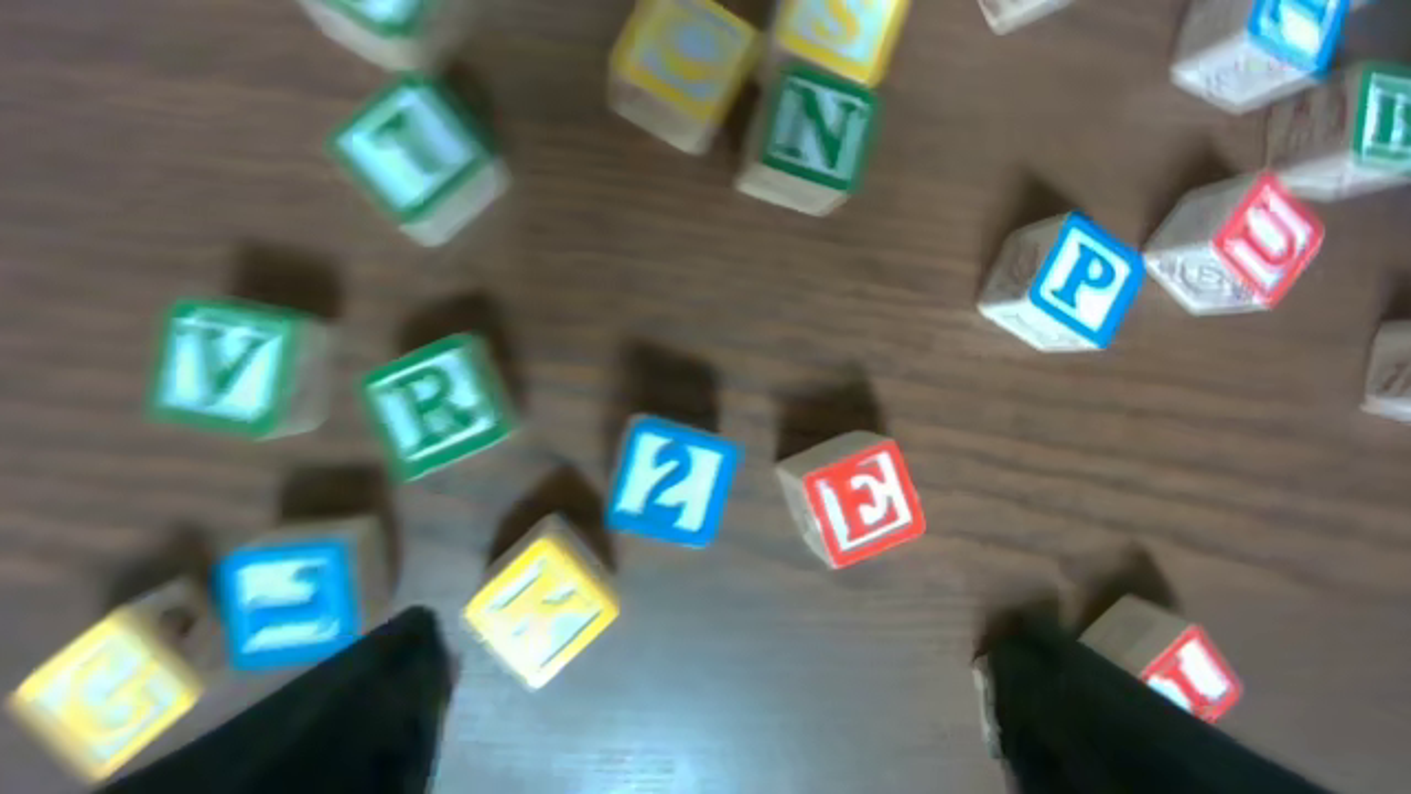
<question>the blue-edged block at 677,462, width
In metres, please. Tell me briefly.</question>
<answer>The real width of the blue-edged block at 677,462 is roughly 0.030 m.</answer>
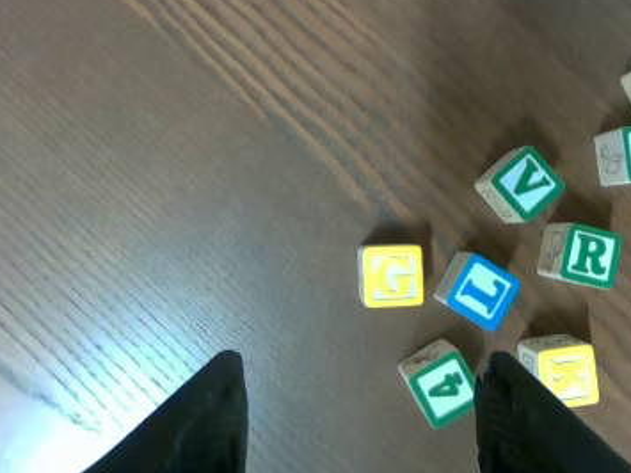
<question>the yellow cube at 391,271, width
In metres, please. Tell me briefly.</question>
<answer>The real width of the yellow cube at 391,271 is roughly 0.031 m.</answer>
